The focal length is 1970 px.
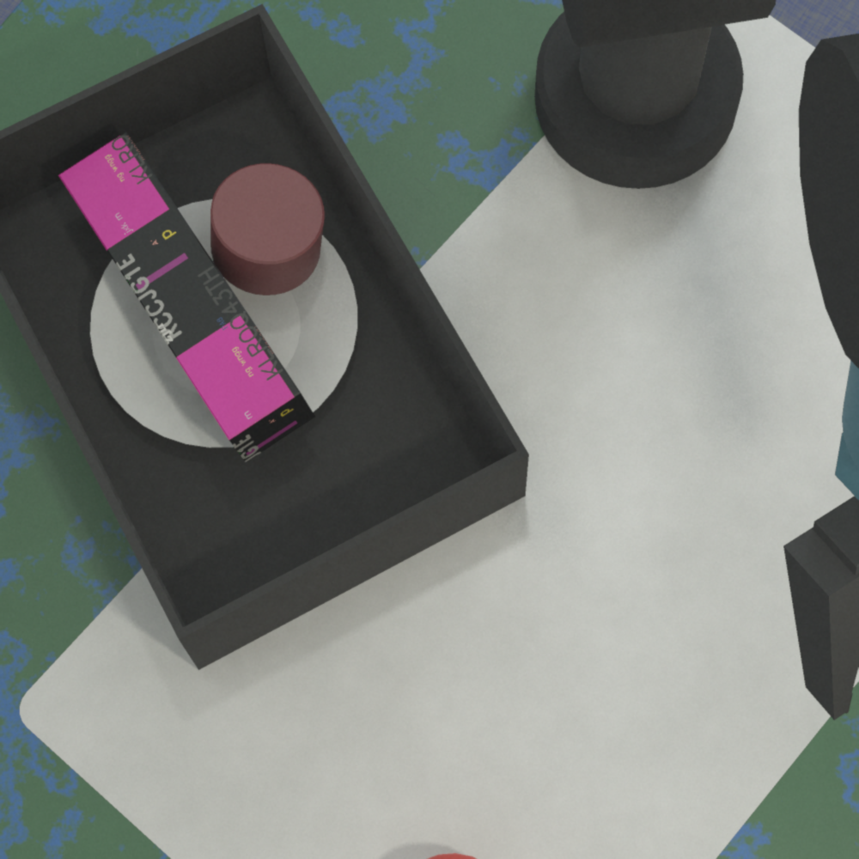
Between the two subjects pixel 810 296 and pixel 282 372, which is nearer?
pixel 282 372

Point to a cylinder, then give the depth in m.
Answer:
(266, 228), 1.058 m

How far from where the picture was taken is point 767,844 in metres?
1.017

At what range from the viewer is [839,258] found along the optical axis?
0.538 m

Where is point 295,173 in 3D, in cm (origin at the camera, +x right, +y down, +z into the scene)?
(-7.3, -13.9, 107.2)

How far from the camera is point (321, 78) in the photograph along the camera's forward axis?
1164mm

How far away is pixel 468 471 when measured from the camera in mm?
1081

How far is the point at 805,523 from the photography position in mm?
1071

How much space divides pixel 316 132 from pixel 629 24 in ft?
0.690

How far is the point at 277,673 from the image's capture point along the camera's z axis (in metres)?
1.051

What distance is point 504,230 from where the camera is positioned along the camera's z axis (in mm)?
1130

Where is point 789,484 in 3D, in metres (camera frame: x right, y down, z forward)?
(0.197, 0.030, 1.078)

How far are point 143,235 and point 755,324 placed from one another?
343 mm

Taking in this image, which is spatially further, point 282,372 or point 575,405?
point 575,405

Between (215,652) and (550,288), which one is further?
(550,288)

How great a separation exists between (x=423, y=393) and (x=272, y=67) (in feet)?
0.699

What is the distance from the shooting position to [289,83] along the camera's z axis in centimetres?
111.4

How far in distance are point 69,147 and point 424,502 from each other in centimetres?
30.4
